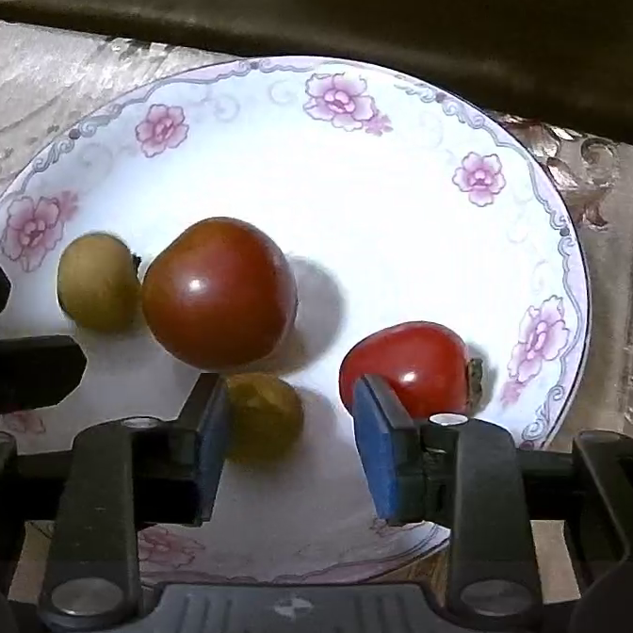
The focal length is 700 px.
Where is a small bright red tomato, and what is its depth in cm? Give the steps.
Location: (415, 356)
Endpoints: (340, 370), (467, 370)
Apparent size = 467 − 340 = 127 px
Real size ≈ 3.2 cm
Depth = focal length × real size ÷ apparent size = 700 × 3.2 ÷ 127 = 17.6 cm
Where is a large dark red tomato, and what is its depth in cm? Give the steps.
Location: (222, 292)
Endpoints: (169, 350), (274, 244)
Apparent size = √((274 − 169)² + (350 − 244)²) = 149 px
Real size ≈ 4.1 cm
Depth = focal length × real size ÷ apparent size = 700 × 4.1 ÷ 149 = 19.3 cm
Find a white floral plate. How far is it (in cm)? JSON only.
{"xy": [399, 202], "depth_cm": 23.1}
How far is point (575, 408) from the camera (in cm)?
19.0
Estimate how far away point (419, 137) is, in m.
0.234
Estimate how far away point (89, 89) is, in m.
0.293
